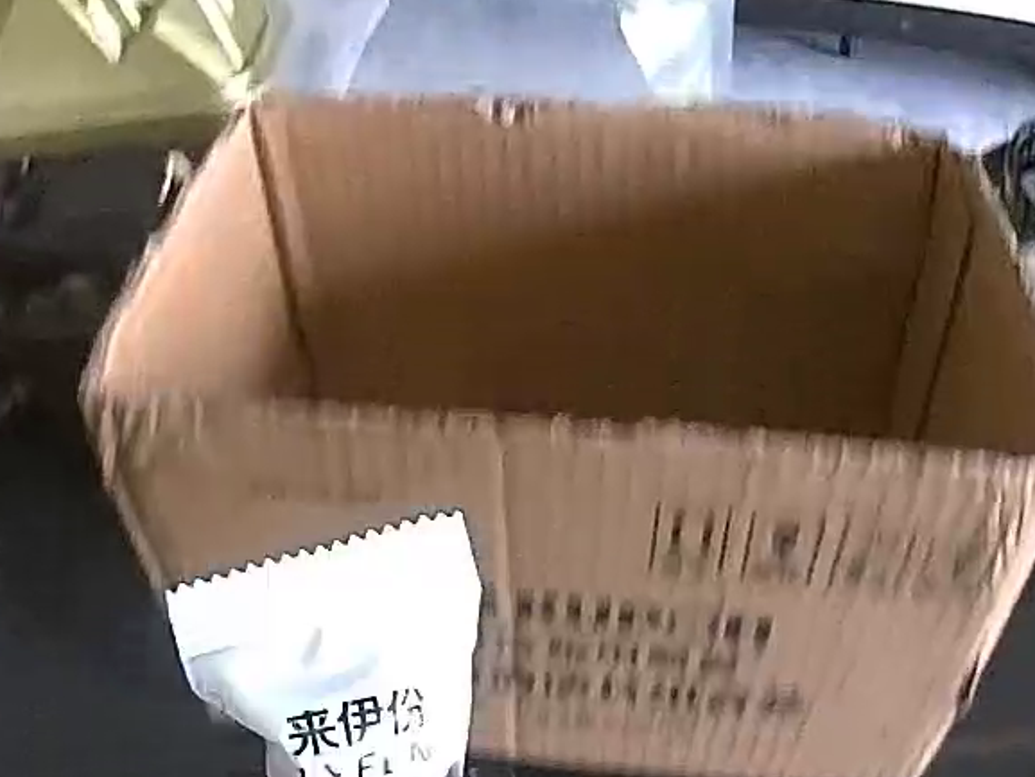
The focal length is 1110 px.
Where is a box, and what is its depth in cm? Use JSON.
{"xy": [732, 390], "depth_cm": 39.0}
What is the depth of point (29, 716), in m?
0.386
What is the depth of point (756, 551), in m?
0.241
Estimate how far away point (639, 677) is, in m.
0.290
